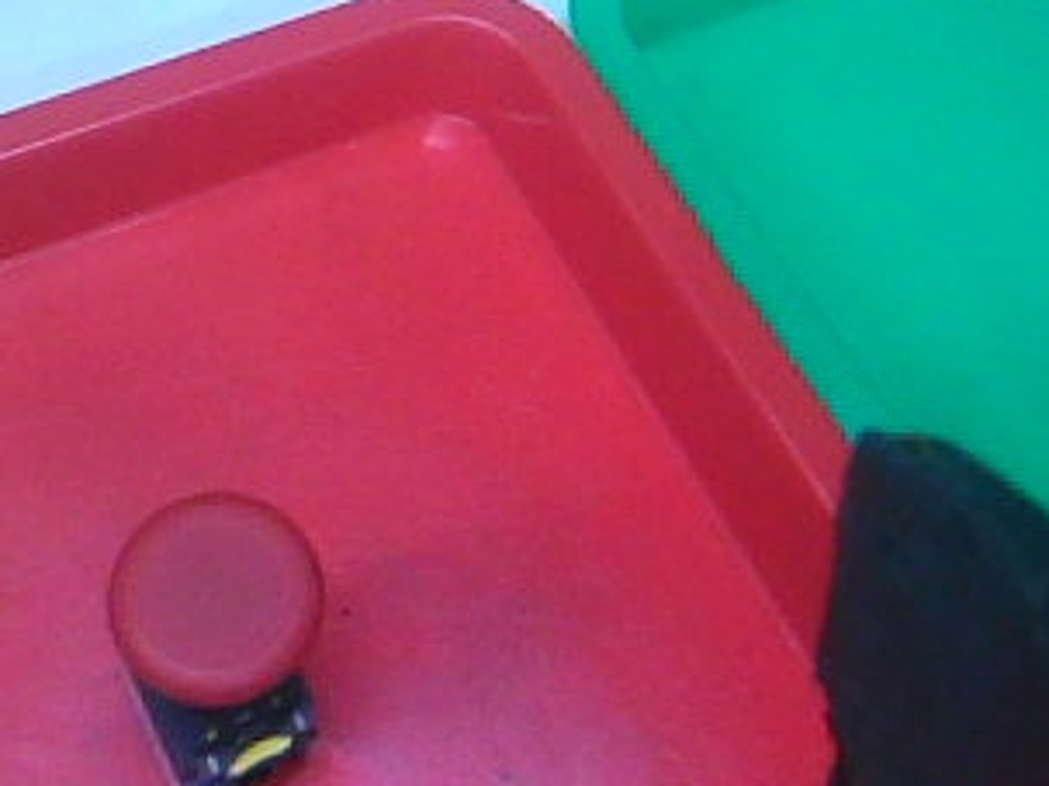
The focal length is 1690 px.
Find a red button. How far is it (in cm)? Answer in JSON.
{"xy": [219, 579], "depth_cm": 29.7}
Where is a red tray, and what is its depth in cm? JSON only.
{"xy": [358, 268], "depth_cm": 42.6}
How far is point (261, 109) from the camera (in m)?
0.429
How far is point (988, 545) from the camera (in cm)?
9.2
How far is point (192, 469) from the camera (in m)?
0.391
